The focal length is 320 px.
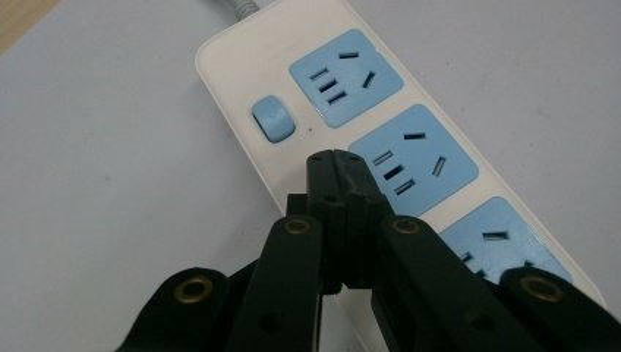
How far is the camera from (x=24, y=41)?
183mm

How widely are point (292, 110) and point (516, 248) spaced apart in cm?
9.1

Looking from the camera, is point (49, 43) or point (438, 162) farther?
point (49, 43)

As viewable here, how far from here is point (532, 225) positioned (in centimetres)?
10.5

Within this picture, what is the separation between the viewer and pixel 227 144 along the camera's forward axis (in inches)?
6.09

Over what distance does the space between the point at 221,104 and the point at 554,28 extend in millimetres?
174

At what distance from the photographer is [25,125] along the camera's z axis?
0.17 metres

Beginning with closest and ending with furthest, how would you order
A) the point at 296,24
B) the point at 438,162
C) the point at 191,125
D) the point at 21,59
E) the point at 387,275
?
the point at 387,275, the point at 438,162, the point at 296,24, the point at 191,125, the point at 21,59

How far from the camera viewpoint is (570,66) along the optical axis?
15.6cm

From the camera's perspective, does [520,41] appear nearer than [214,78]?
No

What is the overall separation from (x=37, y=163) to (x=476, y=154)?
0.661 ft

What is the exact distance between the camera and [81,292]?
0.14 meters

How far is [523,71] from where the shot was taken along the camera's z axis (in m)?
0.16

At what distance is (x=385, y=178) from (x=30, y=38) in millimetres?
218

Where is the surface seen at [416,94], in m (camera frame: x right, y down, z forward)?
(0.042, -0.031, 0.122)

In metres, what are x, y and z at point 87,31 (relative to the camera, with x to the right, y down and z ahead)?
(-0.129, -0.084, 0.183)

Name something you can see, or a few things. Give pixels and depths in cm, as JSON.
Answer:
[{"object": "power strip", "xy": [242, 66], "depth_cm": 13.1}]

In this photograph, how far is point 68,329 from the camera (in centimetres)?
13.2
